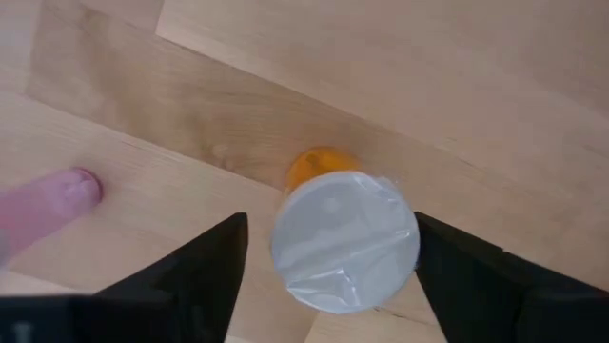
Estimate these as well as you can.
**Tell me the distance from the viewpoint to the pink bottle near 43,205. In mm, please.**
The distance between the lens and the pink bottle near 43,205 is 117 mm.

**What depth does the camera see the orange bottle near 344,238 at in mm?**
The camera is separated from the orange bottle near 344,238 by 90 mm.

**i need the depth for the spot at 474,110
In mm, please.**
The z-distance from the camera to the spot at 474,110 is 149 mm.

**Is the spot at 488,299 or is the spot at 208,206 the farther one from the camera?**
Comparing the spot at 208,206 and the spot at 488,299, the more distant object is the spot at 208,206.

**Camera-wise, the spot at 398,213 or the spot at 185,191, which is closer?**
Out of the spot at 398,213 and the spot at 185,191, closest to the camera is the spot at 398,213.

